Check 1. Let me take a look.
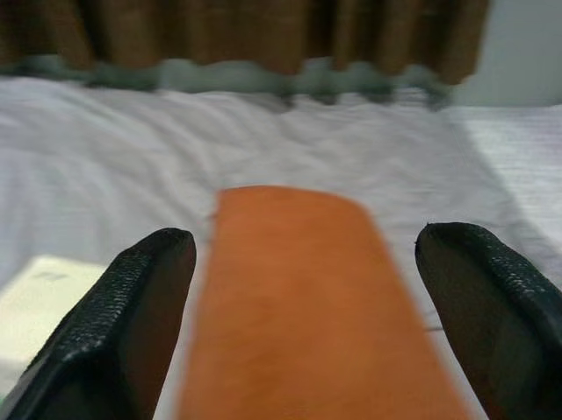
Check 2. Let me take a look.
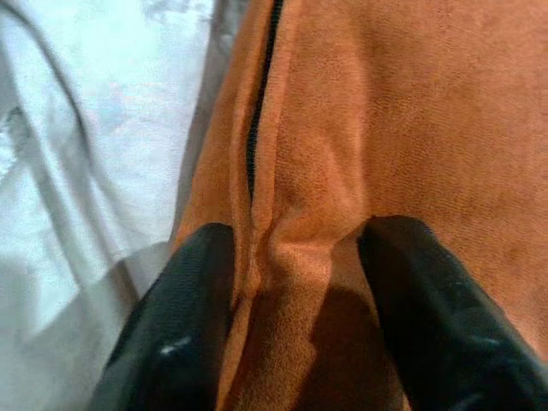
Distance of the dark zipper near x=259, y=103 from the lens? approximately 9.6 centimetres
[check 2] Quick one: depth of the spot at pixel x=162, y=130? approximately 12.0 centimetres
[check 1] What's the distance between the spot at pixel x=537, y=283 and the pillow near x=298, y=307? approximately 25.7 centimetres
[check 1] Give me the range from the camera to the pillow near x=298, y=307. approximately 30.9 centimetres
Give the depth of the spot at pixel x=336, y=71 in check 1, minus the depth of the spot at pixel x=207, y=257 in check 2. 76.2 centimetres
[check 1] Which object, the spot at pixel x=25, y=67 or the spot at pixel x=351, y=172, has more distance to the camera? the spot at pixel x=25, y=67
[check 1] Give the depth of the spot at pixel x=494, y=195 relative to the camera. approximately 62.4 centimetres
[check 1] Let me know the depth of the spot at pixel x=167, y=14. approximately 84.0 centimetres
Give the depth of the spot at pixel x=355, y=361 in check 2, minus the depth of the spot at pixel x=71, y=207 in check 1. -48.5 centimetres
